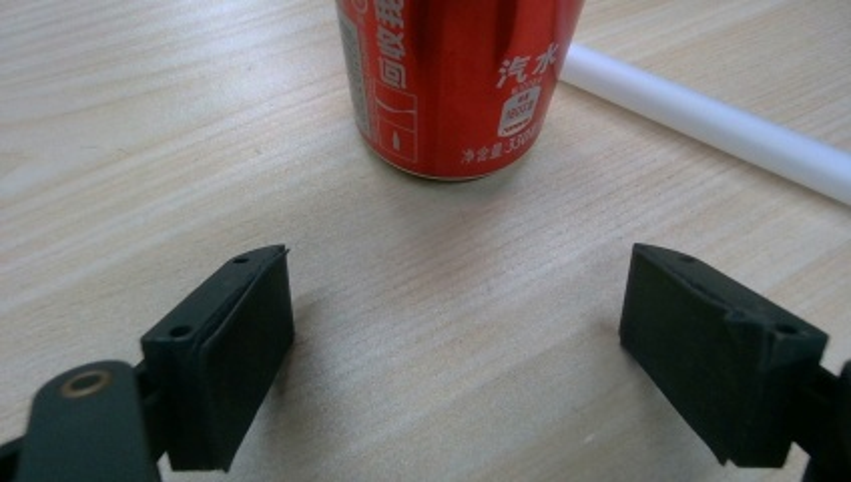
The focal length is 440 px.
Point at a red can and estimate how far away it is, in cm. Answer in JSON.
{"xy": [452, 61], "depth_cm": 8.7}
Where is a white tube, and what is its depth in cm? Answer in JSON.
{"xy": [789, 155], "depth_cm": 12.5}
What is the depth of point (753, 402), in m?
0.060
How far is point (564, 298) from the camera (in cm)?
10.8
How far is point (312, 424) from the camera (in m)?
0.093
